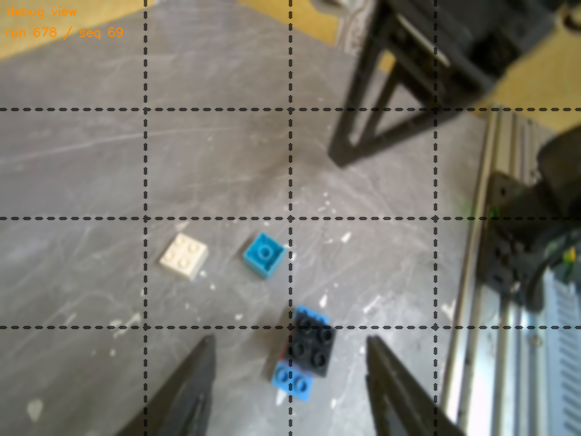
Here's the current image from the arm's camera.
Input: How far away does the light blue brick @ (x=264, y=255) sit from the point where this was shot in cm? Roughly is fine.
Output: 25 centimeters
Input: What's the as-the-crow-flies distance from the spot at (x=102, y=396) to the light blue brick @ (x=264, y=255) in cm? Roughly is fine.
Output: 16 centimeters
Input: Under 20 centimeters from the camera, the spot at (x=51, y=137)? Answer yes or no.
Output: No
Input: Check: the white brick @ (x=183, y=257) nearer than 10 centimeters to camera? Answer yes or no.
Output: No
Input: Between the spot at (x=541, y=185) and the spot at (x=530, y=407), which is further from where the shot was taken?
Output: The spot at (x=541, y=185)
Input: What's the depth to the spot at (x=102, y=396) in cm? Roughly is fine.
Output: 19 centimeters
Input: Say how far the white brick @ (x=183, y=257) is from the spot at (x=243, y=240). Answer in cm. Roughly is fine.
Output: 6 centimeters
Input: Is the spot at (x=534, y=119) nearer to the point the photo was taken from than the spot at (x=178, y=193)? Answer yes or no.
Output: No
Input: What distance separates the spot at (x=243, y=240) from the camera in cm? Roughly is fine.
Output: 27 centimeters
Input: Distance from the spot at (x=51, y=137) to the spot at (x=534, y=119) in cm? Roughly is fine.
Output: 83 centimeters
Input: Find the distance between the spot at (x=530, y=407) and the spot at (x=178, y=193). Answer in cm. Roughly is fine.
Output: 41 centimeters
